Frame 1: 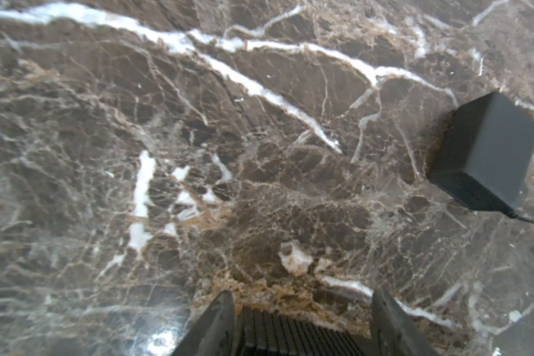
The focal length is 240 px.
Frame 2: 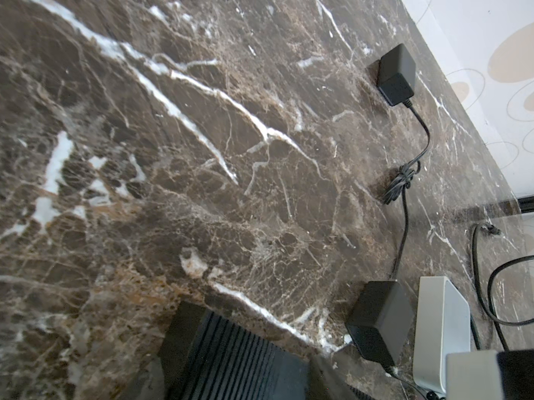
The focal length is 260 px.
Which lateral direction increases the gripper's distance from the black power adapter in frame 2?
left

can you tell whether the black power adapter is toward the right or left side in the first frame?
right

